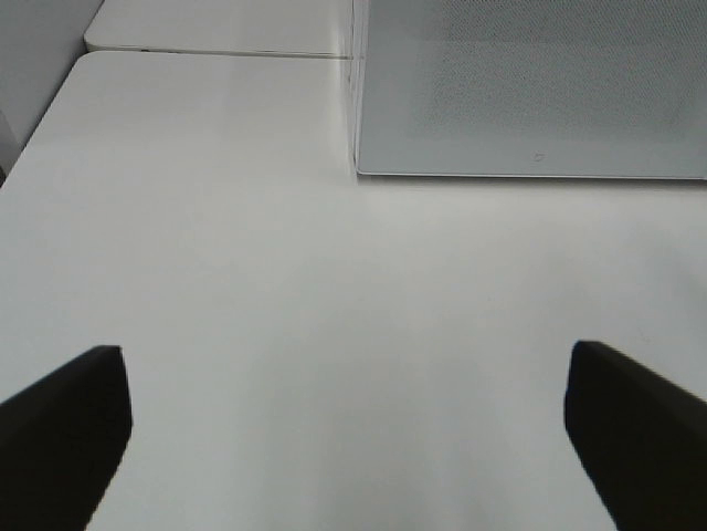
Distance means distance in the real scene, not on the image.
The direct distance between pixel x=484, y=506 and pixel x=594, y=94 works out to 33 cm.
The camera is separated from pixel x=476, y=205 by 51 cm.
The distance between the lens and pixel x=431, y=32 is 41 cm.
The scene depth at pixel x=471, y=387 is 39 cm.
